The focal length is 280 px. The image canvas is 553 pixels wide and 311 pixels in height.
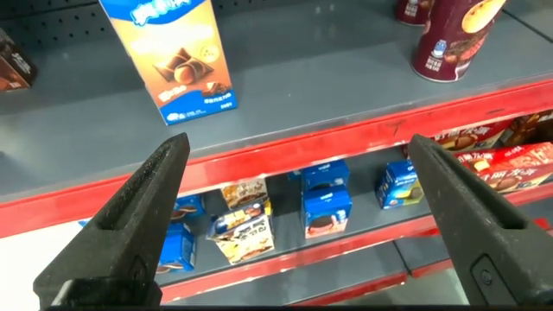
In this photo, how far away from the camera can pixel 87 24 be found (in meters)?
0.443

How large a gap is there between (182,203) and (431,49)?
573mm

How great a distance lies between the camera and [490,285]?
76 mm

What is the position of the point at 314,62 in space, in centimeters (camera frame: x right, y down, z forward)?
(5.1, -13.5, 39.0)

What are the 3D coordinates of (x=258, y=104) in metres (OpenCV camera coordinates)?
(-0.023, -0.069, 0.346)

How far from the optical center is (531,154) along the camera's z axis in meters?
0.627

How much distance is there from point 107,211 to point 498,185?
0.821 m

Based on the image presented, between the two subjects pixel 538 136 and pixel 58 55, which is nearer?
pixel 58 55

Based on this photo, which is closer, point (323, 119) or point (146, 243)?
point (146, 243)

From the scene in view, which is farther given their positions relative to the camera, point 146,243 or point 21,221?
point 21,221

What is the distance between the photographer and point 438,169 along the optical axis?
10.1 centimetres

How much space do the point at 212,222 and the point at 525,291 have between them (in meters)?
0.506

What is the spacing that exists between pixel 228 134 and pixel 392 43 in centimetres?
27.5

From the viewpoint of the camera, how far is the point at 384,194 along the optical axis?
0.665 metres

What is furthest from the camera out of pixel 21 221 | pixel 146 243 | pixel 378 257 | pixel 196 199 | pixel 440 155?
pixel 378 257

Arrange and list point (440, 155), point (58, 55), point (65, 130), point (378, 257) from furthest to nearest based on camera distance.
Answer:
1. point (378, 257)
2. point (58, 55)
3. point (65, 130)
4. point (440, 155)

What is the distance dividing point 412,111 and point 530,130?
636 millimetres

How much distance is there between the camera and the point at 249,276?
660 millimetres

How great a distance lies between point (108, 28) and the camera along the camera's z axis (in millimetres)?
455

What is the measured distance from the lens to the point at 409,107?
333 mm

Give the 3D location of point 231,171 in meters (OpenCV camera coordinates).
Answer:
(-0.052, 0.012, 0.316)

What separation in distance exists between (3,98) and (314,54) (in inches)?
17.27

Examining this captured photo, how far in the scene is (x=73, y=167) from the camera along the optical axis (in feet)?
0.997
